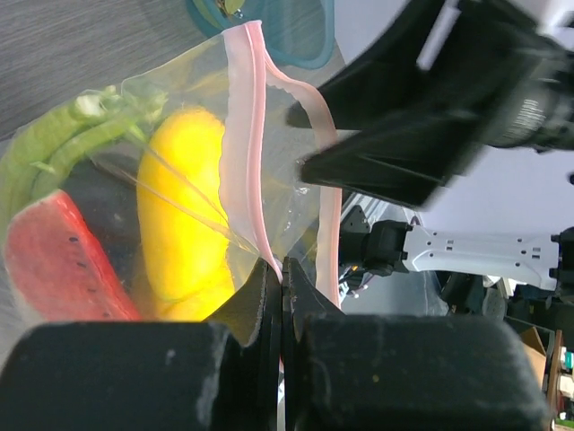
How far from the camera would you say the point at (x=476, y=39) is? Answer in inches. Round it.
7 inches

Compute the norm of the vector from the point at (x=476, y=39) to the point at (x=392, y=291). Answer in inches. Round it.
28 inches

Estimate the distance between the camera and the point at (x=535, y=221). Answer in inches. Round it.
29 inches

